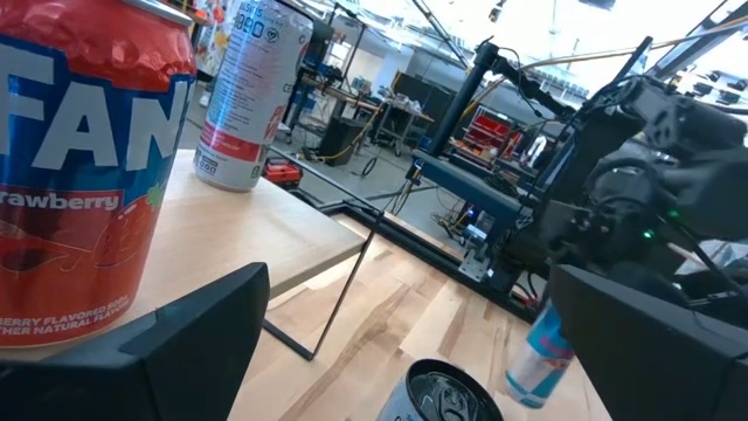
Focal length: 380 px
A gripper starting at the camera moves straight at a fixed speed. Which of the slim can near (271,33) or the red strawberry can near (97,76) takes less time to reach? the red strawberry can
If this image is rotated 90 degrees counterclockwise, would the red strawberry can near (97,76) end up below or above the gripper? below
